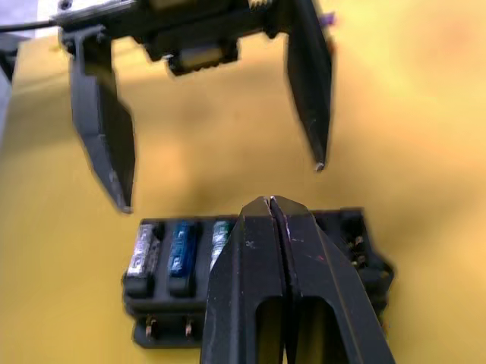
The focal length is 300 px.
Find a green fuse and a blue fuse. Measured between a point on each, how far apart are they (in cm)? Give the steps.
Green fuse: at (222, 227), depth: about 12.4 cm
Blue fuse: at (183, 248), depth: about 11.7 cm
Gap across the image: about 1.6 cm
Depth gap = 12.4 - 11.7 = 0.7 cm
Distance = sqrt(gap across the image^2 + depth gap^2) = sqrt(1.6^2 + 0.7^2) = 1.7 cm
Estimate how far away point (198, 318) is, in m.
0.114
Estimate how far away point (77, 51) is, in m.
0.120
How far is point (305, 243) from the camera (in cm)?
6.8
